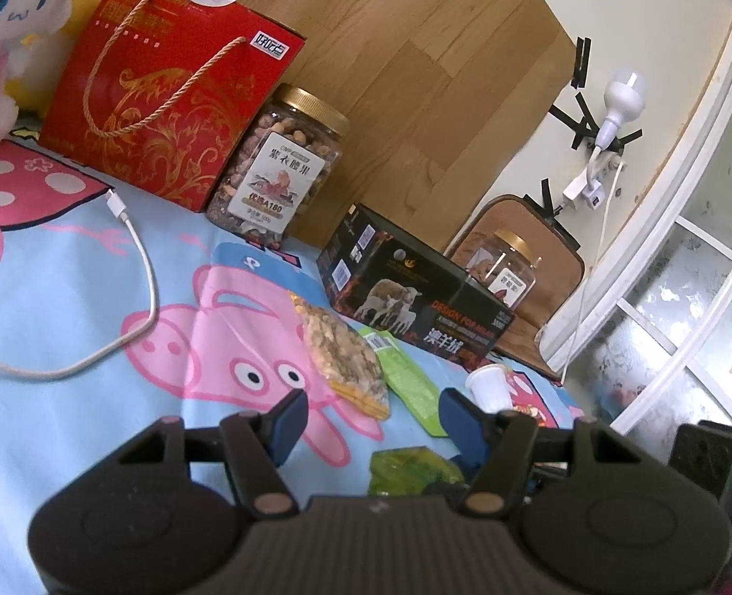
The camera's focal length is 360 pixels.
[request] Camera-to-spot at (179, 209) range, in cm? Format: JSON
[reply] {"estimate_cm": 29.2}
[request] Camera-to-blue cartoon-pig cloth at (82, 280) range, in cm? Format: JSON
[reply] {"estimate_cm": 14.5}
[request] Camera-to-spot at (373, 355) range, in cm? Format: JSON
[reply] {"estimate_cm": 23.6}
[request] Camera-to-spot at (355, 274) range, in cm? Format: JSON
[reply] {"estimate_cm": 30.6}
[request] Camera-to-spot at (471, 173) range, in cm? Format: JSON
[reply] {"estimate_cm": 52.0}
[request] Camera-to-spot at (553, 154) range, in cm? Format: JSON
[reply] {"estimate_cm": 53.8}
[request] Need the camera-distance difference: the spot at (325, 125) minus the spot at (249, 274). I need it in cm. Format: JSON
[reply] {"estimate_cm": 4.5}
